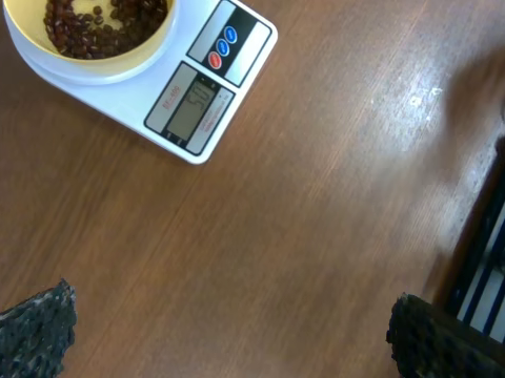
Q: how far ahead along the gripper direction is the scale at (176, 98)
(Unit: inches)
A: I'd say 9.1 in.
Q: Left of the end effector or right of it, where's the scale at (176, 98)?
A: That's left.
